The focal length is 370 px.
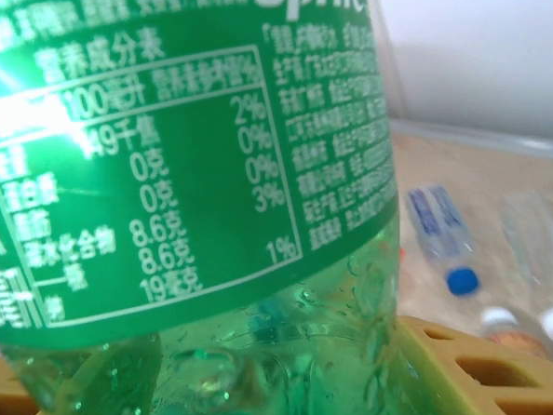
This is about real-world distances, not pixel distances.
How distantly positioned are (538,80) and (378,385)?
2.106ft

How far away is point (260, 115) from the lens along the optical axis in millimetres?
51

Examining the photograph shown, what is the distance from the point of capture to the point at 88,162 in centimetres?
4.7

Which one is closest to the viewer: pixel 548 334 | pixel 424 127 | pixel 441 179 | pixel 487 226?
pixel 548 334

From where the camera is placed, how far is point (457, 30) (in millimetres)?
572

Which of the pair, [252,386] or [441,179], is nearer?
[252,386]

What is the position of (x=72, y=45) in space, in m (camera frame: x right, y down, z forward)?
(-0.025, -0.020, 0.044)

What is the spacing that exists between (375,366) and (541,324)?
0.414 meters

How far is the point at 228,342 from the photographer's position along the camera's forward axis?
55 millimetres

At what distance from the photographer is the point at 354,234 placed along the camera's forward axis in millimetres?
62

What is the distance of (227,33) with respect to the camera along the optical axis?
48mm

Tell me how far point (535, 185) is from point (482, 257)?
0.432ft

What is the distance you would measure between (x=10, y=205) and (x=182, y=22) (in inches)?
1.31

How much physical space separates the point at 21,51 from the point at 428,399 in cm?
8.5

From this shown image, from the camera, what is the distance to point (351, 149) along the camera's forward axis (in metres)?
0.061

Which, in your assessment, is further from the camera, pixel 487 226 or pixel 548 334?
pixel 487 226

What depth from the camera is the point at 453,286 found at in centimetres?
40.8

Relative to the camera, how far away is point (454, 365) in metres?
0.068

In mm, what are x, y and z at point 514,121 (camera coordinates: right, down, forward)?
(402, -146, 618)

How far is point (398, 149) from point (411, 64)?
0.174 meters

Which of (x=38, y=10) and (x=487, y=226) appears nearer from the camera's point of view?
(x=38, y=10)

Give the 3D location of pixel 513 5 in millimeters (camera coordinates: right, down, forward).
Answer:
(321, -274, 493)

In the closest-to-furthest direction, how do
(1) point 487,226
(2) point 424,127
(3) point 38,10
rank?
(3) point 38,10
(1) point 487,226
(2) point 424,127
